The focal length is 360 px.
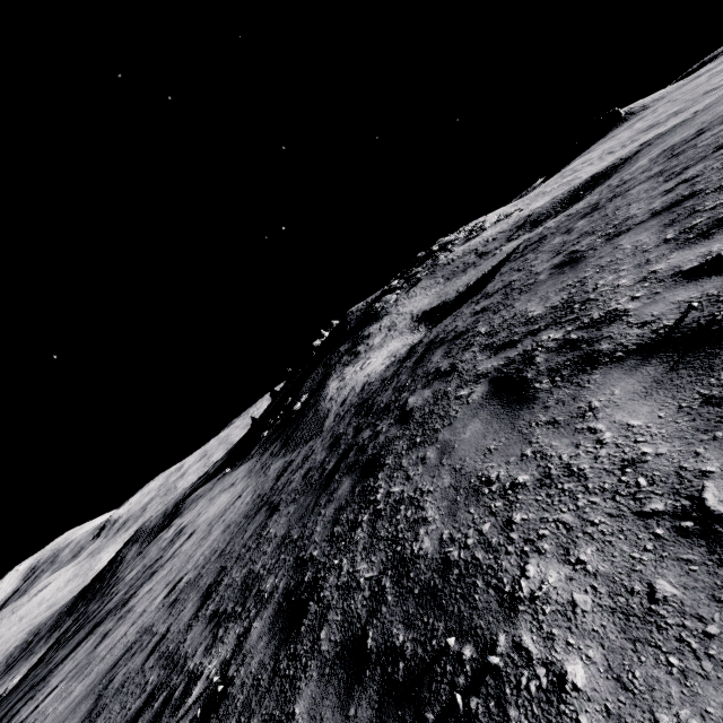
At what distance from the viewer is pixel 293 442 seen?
17156mm

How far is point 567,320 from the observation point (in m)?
4.35

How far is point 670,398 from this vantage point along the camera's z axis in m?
2.16

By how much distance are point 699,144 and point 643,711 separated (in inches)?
414

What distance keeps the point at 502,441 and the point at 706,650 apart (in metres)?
1.95

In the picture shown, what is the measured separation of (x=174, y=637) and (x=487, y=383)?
6.41 meters

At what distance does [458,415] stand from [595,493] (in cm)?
234

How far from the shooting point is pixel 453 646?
6.00 feet

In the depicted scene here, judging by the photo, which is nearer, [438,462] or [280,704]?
[280,704]

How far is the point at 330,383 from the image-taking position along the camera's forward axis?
23.2 meters

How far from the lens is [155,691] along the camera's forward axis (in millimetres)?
4520

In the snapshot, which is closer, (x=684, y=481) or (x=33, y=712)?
(x=684, y=481)

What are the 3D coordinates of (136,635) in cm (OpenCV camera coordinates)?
(-502, 610, 805)

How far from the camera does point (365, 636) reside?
242cm

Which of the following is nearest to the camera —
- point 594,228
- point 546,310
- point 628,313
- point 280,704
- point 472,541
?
point 472,541

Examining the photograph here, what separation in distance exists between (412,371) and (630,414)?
6.72 meters

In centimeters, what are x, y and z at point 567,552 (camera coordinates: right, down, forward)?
(101, 94, 178)

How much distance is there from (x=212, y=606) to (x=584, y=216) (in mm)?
12116

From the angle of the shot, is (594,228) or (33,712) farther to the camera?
(33,712)

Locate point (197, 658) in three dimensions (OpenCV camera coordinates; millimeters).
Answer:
(-2021, 3647, 4445)

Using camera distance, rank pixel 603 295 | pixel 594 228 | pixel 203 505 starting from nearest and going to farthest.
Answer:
1. pixel 603 295
2. pixel 594 228
3. pixel 203 505

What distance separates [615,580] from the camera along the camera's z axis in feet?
5.00

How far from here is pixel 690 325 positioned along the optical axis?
261 cm
